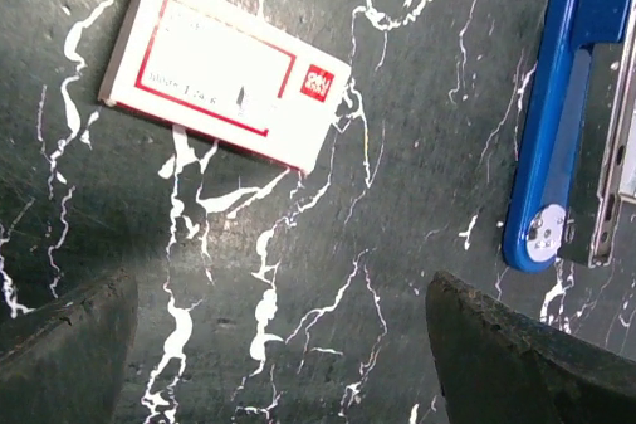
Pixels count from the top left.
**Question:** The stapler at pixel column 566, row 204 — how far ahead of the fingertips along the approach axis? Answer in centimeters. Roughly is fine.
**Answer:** 8cm.

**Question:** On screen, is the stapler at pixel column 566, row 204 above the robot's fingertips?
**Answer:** Yes.

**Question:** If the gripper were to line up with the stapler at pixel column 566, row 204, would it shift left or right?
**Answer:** Right.

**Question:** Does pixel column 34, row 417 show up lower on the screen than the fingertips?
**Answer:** Yes.

